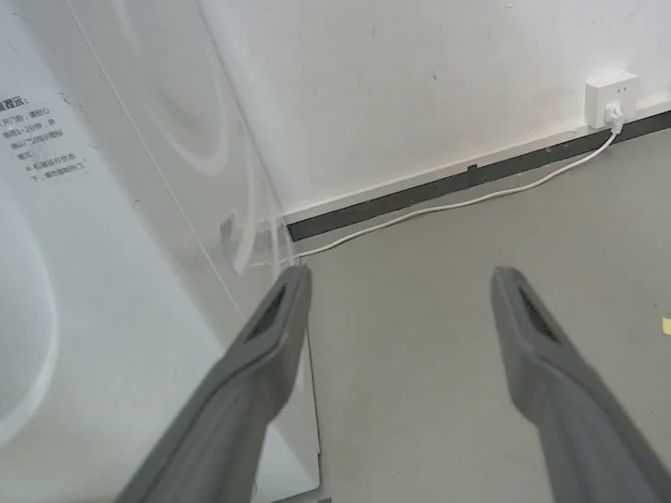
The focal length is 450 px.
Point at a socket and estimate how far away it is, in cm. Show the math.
Position in the image: (611, 87)
Opposite edges: (585, 99), (636, 99)
Span in pixels = 636 − 585 = 51 px
Real span ≈ 10.4 cm
Distance from the camera = focal length × real span ÷ span in pixels = 450 × 10.4 ÷ 51 = 91.8 cm
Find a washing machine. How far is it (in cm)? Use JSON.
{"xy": [25, 145], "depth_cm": 24.0}
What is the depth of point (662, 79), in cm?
91.6
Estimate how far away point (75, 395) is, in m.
0.349
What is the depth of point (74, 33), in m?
0.252
